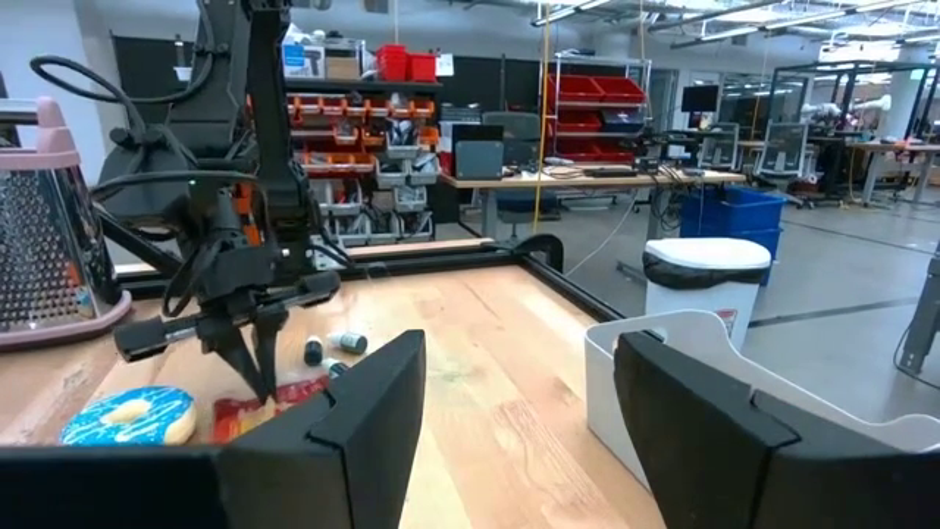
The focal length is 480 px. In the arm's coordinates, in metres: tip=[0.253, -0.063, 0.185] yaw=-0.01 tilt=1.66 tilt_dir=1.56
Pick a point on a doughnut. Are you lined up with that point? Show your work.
Doughnut: pixel (144, 416)
Where the gripper would land if lowered straight down: below the picture
Gap right in the picture ≈ -0.253 m
Gap up in the picture ≈ 0.208 m
Picture right, in the arm's axes = (cos(yaw), sin(yaw)) = (cos(-0.01), sin(-0.01)) = (1.000, -0.010)
Picture up, in the arm's axes = (-sin(yaw), cos(yaw)) = (0.010, 1.000)
Move = gap right × picture right + gap up × picture up = -0.253 × (1.000, -0.010) + 0.208 × (0.010, 1.000) = (-0.251, 0.211) m
Goal = tip + move = (0.253, -0.063) + (-0.251, 0.211) = (0.002, 0.148) m
Distance to move = √((-0.251)² + 0.211²) = 0.328 m
Lined up (within 0.02 m)? 0.328 ≥ 0.02, so no
